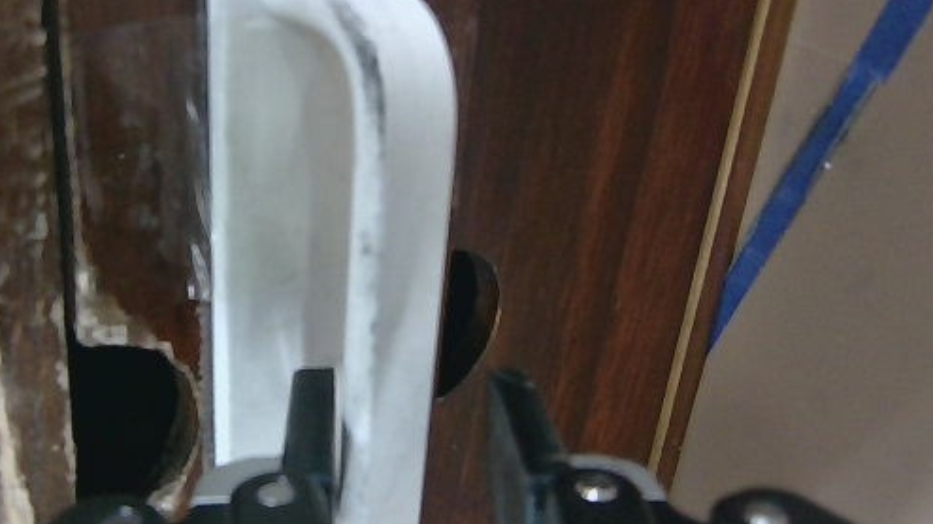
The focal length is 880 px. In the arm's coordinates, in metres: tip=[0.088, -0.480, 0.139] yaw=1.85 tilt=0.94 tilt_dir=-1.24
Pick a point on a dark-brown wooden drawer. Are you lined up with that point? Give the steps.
Dark-brown wooden drawer: pixel (600, 31)
Going straight down, the gripper lands at: (815, 263)
Offset right in the image ≈ -0.014 m
Offset up in the image ≈ 0.064 m
Image right, in the arm's axes = (cos(yaw), sin(yaw)) = (cos(1.85), sin(1.85)) = (-0.276, 0.961)
Image up, in the arm's axes = (-sin(yaw), cos(yaw)) = (-0.961, -0.276)
Move = offset right · image right + offset up · image up = -0.014 · (-0.276, 0.961) + 0.064 · (-0.961, -0.276) = (-0.058, -0.031) m
Target = tip + move = (0.088, -0.480) + (-0.058, -0.031) = (0.030, -0.511) m
Distance to move = √((-0.058)² + (-0.031)²) = 0.066 m
Lined up (within 0.02 m)? 0.066 ≥ 0.02, so no
